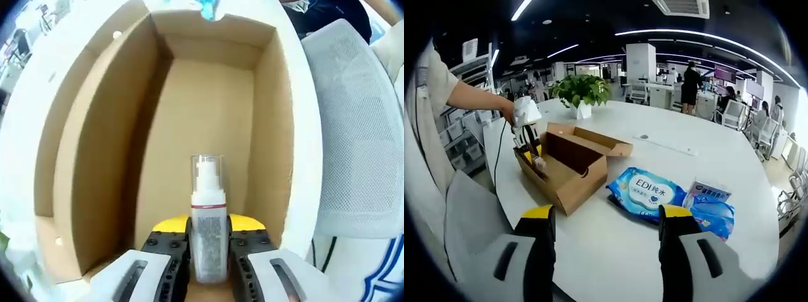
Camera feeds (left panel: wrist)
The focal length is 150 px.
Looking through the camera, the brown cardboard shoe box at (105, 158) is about 11.8 cm away.
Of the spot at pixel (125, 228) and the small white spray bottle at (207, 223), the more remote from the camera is the spot at pixel (125, 228).
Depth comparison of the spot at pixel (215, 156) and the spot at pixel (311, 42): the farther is the spot at pixel (311, 42).
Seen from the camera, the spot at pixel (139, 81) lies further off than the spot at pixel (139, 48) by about 2.6 cm.
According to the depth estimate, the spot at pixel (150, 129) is 17.8 cm from the camera.
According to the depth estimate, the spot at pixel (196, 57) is 19.3 cm from the camera.
